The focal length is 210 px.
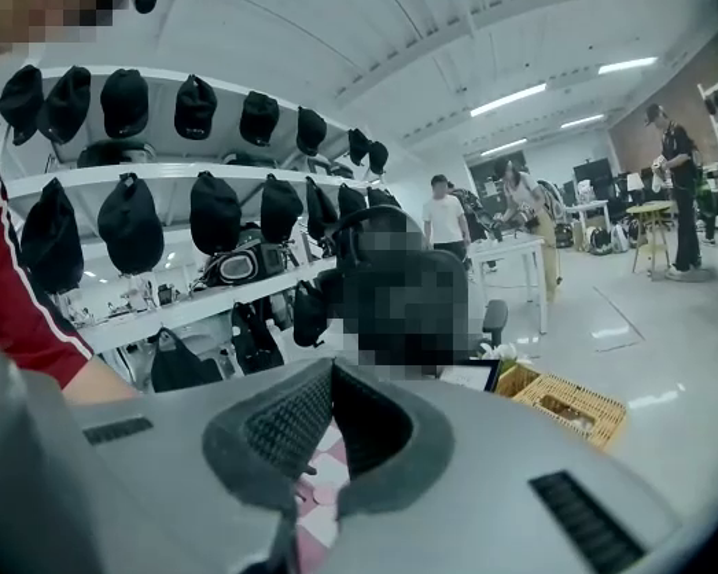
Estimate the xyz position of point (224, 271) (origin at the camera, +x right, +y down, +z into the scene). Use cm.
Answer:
(-58.7, -5.7, 79.2)

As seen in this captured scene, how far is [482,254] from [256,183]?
1671mm

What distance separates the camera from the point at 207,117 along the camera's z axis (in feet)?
1.394

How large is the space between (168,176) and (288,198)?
1.263ft

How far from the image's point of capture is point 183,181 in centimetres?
45.1

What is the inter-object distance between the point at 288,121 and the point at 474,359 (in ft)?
4.269

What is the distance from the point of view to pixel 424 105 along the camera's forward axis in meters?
2.450

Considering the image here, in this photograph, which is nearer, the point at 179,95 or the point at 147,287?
the point at 179,95

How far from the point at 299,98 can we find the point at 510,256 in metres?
2.689

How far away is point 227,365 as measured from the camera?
73.1cm

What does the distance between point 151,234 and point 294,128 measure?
1020 millimetres

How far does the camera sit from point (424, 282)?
49.3 cm

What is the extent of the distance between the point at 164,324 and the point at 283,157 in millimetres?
1008

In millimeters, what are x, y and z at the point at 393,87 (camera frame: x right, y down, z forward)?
(517, -2493, 1916)

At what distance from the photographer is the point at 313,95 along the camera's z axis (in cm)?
175.1

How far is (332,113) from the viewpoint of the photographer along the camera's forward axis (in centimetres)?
207.5

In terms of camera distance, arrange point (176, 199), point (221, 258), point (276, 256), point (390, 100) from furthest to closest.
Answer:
1. point (390, 100)
2. point (276, 256)
3. point (221, 258)
4. point (176, 199)

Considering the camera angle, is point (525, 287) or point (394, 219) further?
point (525, 287)

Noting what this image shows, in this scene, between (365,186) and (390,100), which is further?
(390,100)

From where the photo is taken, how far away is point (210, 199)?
419 millimetres

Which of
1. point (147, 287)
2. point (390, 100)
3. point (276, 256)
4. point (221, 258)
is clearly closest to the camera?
point (221, 258)

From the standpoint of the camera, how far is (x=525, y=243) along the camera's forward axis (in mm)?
1392

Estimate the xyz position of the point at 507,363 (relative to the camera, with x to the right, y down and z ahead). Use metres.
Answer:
(0.313, 0.167, 0.391)
